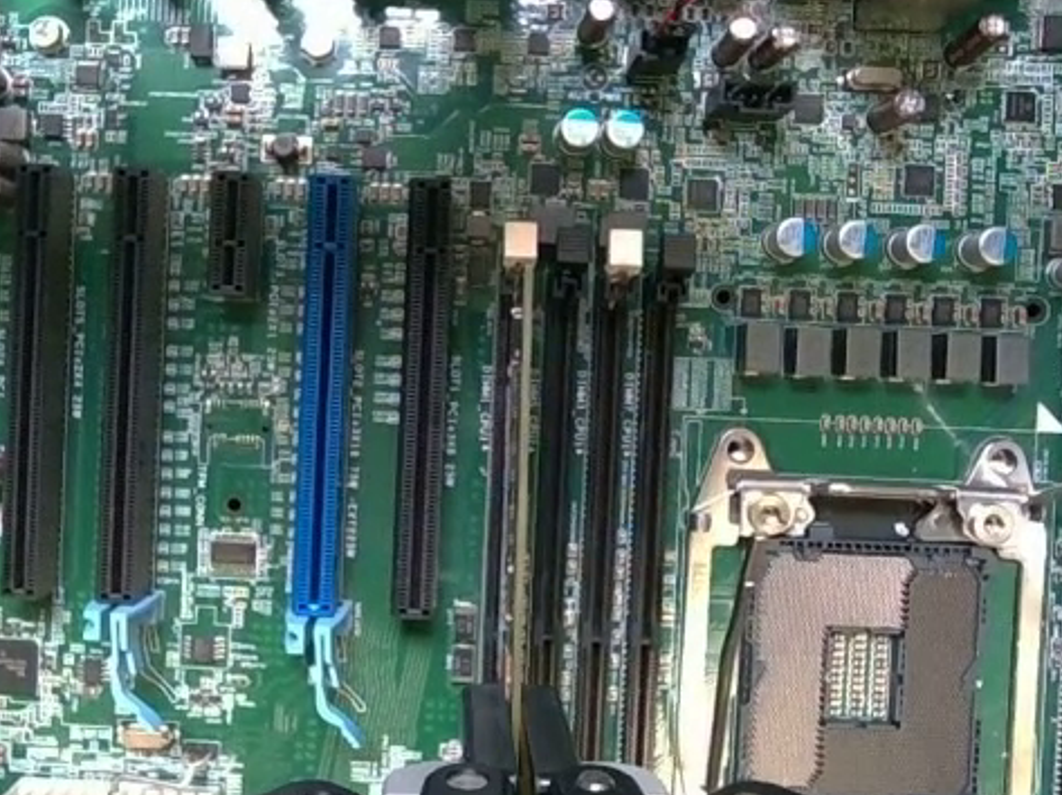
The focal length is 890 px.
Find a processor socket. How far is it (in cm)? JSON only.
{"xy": [861, 665], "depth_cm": 18.7}
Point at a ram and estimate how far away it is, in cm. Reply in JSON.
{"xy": [510, 497], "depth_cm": 18.9}
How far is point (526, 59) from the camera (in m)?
0.189
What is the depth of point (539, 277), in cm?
18.6
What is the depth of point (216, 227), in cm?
18.2
